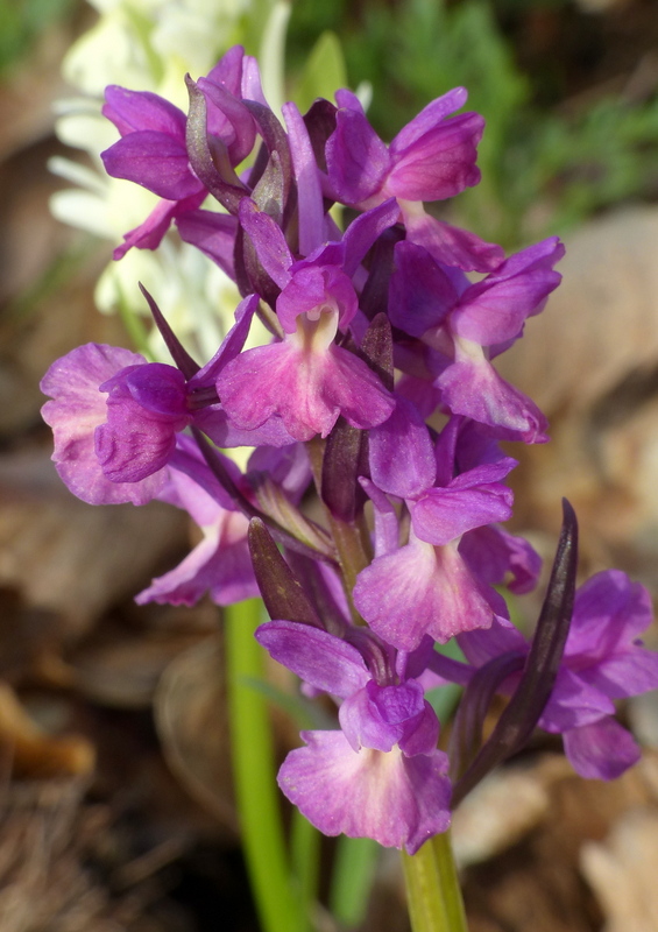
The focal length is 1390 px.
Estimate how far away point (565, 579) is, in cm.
12.3
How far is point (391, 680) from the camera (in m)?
0.120
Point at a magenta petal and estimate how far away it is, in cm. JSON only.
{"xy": [368, 791], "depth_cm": 11.7}
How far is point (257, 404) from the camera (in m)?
0.111
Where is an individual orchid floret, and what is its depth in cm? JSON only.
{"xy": [134, 415], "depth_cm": 11.3}
